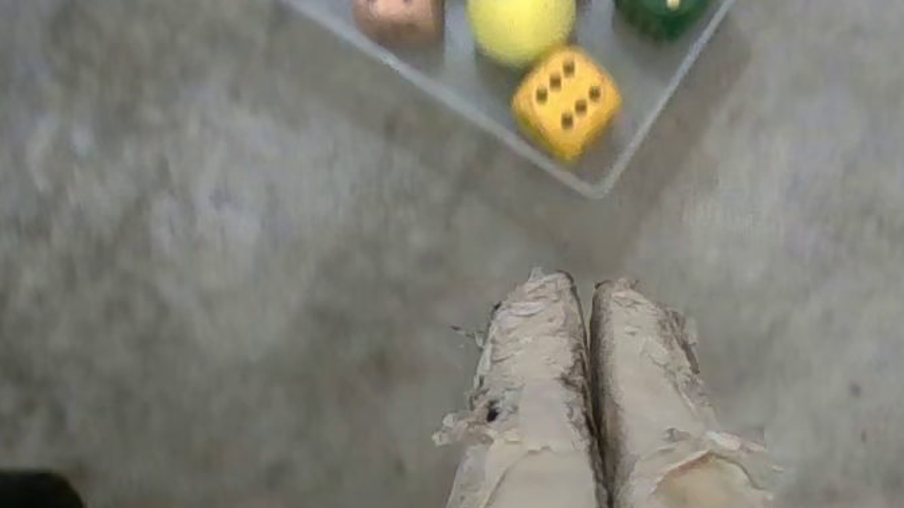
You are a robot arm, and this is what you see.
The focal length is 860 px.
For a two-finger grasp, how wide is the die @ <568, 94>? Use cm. Approximately 5.7 centimeters.
